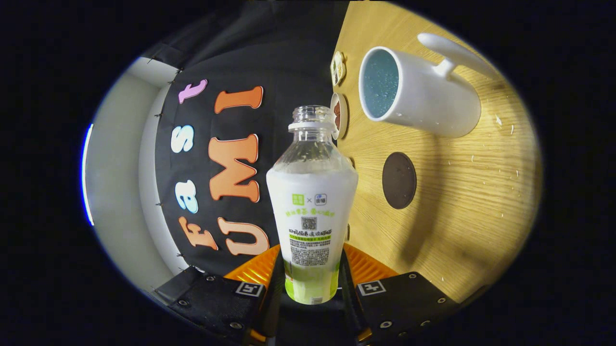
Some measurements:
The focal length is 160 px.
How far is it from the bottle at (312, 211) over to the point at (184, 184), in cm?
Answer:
101.7 cm or so.
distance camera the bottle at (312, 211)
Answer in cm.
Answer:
Roughly 8.5 cm.
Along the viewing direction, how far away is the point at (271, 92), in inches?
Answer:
26.5 in.
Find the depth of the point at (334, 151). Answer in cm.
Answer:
9.5 cm or so.
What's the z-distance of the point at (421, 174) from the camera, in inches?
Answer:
6.6 in from the camera.
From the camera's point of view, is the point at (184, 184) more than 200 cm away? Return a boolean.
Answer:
false
